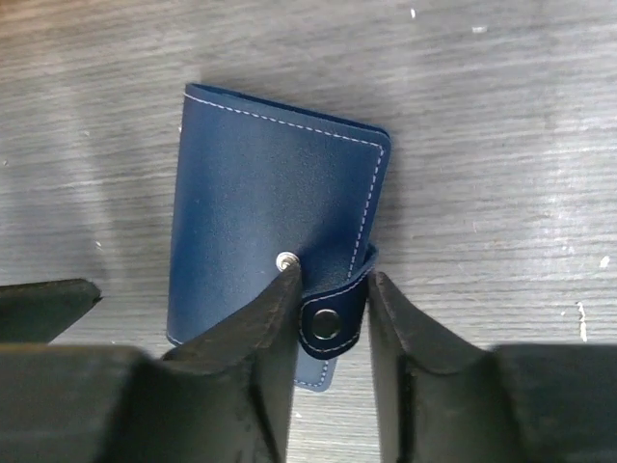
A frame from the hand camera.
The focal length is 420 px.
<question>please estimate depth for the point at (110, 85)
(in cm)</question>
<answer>17.1</answer>
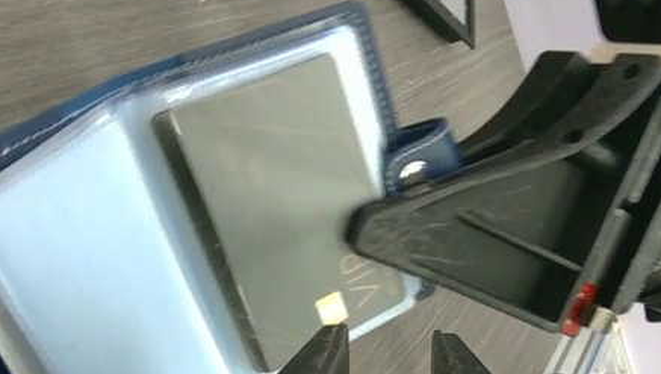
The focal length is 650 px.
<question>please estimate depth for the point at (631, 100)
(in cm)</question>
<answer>20.9</answer>
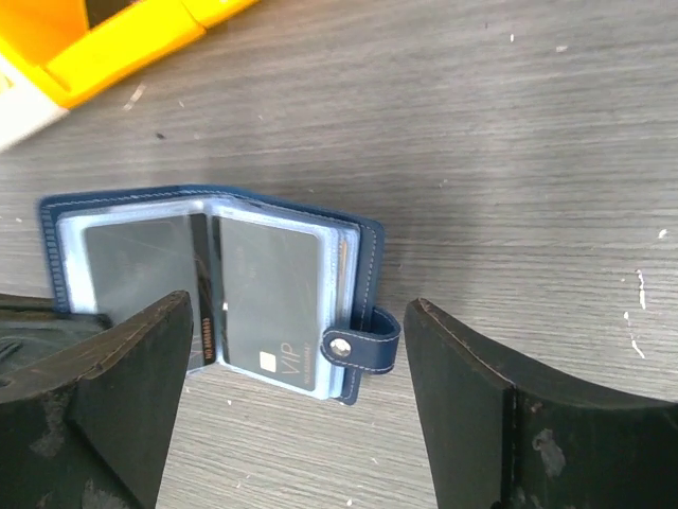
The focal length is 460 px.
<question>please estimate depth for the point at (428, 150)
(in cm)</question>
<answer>23.4</answer>
